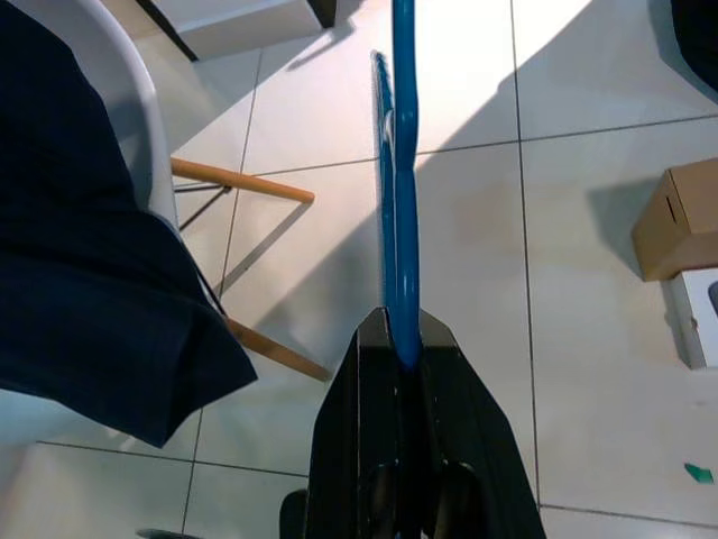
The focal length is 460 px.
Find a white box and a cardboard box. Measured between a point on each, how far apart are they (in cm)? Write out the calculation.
White box: at (697, 314), depth ≈ 54.6 cm
Cardboard box: at (677, 227), depth ≈ 50.3 cm
Offset in the image plane ≈ 11.5 cm
Depth offset = 54.6 - 50.3 = 4.3 cm
Distance = √(offset in the image plane² + depth offset²) = √(11.5² + 4.3²) = 12.3 cm
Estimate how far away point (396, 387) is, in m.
0.074
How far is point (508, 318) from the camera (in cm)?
70.5
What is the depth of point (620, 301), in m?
0.652
